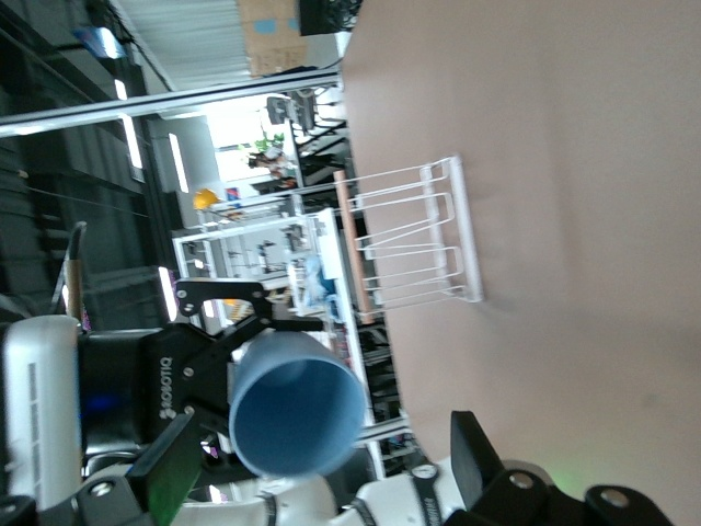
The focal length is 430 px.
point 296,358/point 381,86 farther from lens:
point 381,86
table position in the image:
569,164
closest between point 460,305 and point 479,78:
point 479,78
